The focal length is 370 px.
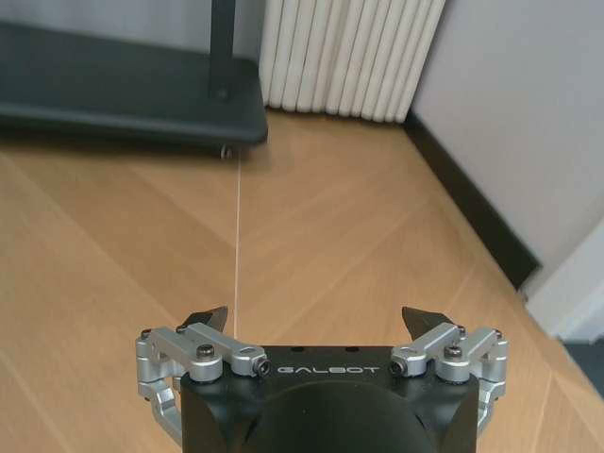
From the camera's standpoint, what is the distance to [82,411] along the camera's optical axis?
1.099 feet

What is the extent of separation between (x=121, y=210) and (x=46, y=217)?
9.5 centimetres

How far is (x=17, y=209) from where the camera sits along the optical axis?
1.673ft

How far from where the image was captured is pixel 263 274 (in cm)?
50.7

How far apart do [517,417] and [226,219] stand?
0.46m

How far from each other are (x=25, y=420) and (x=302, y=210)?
44.4 cm

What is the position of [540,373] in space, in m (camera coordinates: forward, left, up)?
(0.464, -0.308, -0.182)

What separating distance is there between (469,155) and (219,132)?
18.87 inches

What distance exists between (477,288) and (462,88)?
42.7cm

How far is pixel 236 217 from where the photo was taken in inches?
23.07

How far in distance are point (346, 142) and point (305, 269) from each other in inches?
17.00

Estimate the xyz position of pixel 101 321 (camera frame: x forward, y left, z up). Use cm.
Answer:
(40.5, 21.6, -10.1)

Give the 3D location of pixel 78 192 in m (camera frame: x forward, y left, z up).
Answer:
(0.560, 0.333, 0.058)

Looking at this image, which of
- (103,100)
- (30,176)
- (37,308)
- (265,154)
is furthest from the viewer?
(265,154)

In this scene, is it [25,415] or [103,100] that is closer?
[25,415]

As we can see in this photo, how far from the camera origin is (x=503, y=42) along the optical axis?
2.112 ft

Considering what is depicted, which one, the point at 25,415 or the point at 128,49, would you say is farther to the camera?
the point at 128,49

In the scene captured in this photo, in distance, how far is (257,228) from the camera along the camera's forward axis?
1.888 feet

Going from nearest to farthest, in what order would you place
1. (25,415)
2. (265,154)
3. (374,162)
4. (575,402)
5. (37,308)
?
(25,415) < (37,308) < (575,402) < (265,154) < (374,162)

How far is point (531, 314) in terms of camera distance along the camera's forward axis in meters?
0.54

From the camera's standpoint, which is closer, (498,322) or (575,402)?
(575,402)

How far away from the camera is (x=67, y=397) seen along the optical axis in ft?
1.12

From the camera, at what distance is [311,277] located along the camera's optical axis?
20.41 inches
